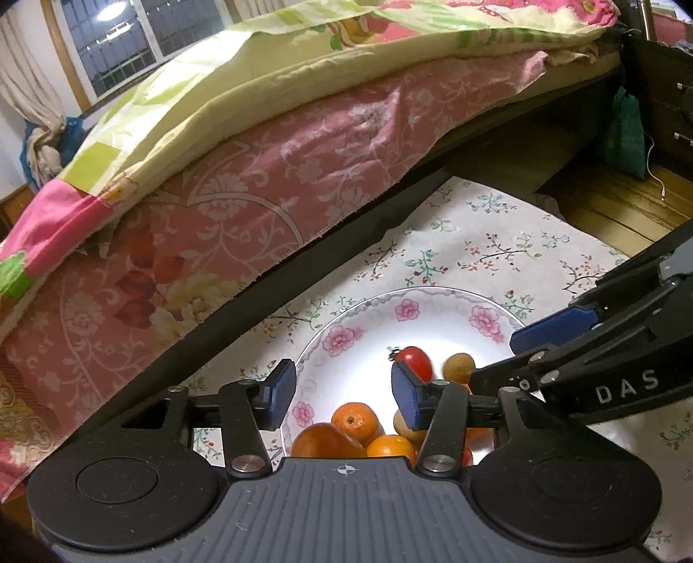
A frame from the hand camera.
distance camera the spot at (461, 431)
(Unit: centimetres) 7.0 centimetres
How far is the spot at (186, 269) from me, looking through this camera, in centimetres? 24.9 centimetres
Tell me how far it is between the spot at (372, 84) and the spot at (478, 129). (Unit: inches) 6.5 inches
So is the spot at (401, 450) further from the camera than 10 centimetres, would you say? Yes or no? yes
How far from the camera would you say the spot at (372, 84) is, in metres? 0.291 metres
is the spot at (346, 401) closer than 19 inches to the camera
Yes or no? yes
